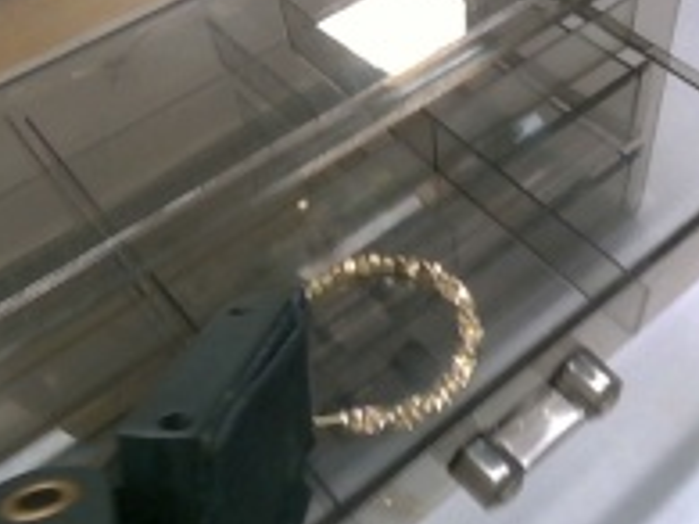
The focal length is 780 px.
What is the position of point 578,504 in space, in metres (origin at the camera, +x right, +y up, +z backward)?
(0.064, -0.068, -0.209)

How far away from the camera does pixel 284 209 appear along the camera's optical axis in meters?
0.169

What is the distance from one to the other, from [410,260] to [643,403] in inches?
3.44

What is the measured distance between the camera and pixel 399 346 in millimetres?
218

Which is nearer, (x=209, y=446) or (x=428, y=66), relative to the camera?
(x=209, y=446)

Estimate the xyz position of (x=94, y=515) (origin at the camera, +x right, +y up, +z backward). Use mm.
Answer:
(-21, -21, -68)

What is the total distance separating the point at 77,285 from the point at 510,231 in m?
0.120

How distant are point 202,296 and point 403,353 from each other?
0.072 m

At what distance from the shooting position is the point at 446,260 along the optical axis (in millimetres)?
210

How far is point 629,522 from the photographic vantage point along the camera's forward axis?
0.203 meters

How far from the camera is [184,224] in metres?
0.158

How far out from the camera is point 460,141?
0.628ft

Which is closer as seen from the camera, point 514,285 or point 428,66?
point 428,66

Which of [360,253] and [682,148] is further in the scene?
[682,148]

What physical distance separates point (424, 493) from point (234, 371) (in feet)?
0.216

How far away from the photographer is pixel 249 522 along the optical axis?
0.078 metres

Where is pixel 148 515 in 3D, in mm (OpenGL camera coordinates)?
(-18, -23, -71)

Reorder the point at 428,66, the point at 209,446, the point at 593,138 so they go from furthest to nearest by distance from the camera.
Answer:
the point at 593,138 → the point at 428,66 → the point at 209,446

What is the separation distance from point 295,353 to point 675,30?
0.516 ft

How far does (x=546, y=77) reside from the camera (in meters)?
0.201

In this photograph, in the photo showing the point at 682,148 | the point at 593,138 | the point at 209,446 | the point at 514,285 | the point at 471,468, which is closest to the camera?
the point at 209,446

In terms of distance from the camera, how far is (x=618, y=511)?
0.205 metres

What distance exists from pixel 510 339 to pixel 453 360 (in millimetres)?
24
